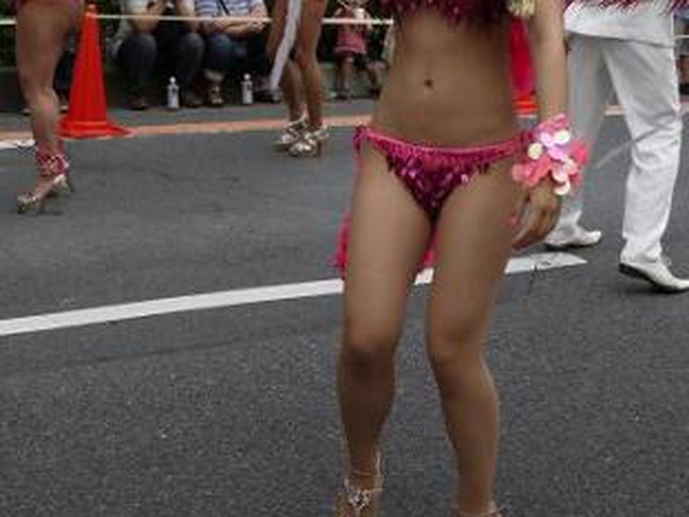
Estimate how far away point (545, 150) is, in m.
2.513
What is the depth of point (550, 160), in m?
2.513
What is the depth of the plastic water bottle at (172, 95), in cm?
905.0
